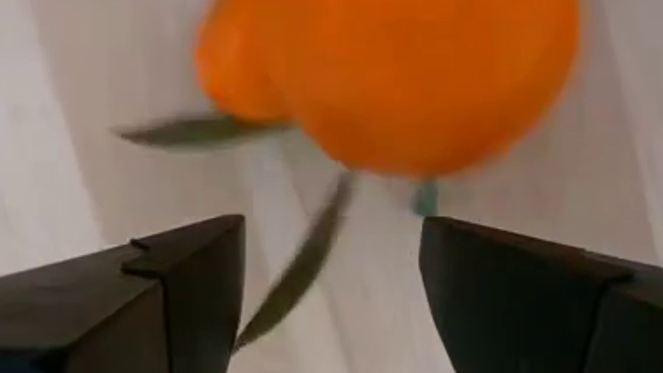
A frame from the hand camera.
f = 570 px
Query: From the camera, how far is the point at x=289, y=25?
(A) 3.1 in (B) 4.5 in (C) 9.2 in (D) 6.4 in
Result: (A) 3.1 in
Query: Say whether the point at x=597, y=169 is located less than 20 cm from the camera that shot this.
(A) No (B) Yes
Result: (B) Yes
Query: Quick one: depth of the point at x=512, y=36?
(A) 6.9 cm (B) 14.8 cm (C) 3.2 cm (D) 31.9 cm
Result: (A) 6.9 cm
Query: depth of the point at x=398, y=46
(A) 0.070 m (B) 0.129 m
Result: (A) 0.070 m
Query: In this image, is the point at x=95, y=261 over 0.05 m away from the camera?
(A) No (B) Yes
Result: (B) Yes
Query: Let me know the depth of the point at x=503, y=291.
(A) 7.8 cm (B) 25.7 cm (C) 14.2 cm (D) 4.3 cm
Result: (A) 7.8 cm
